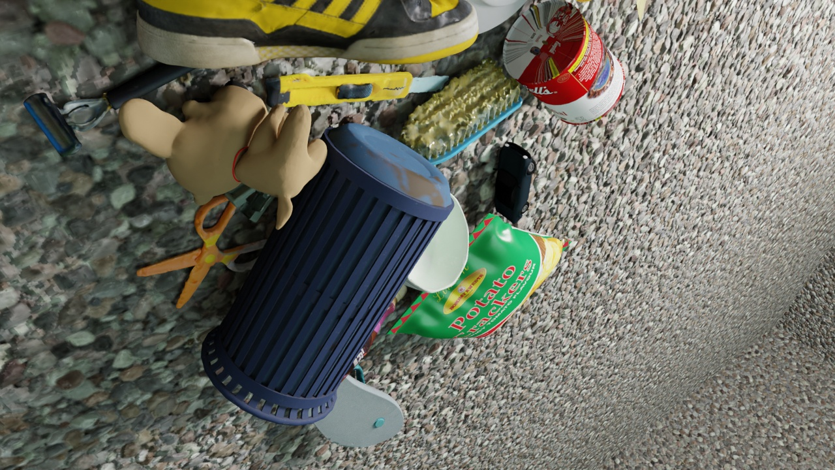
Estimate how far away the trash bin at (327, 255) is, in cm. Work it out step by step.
Edges: (401, 143), (247, 411)
Real size across the view ≈ 28.1 cm
Apparent size = √((401 − 247)² + (411 − 143)²) = 309 px
Focal length ≈ 600 px
Distance = focal length × real size / apparent size = 600 × 28.1 / 309 = 54.6 cm
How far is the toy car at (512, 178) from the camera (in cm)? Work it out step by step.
Edges: (522, 147), (507, 219)
Real size across the view ≈ 9.0 cm
Apparent size = √((522 − 507)² + (219 − 147)²) = 74 px
Distance = focal length × real size / apparent size = 600 × 9.0 / 74 = 73.0 cm
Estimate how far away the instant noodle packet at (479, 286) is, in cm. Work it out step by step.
Edges: (389, 332), (567, 243)
Real size across the view ≈ 26.5 cm
Apparent size = √((567 − 389)² + (332 − 243)²) = 199 px
Distance = focal length × real size / apparent size = 600 × 26.5 / 199 = 79.9 cm
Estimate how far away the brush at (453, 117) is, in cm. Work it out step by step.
Edges: (411, 147), (508, 76)
Real size across the view ≈ 12.1 cm
Apparent size = √((508 − 411)² + (147 − 76)²) = 120 px
Distance = focal length × real size / apparent size = 600 × 12.1 / 120 = 60.5 cm
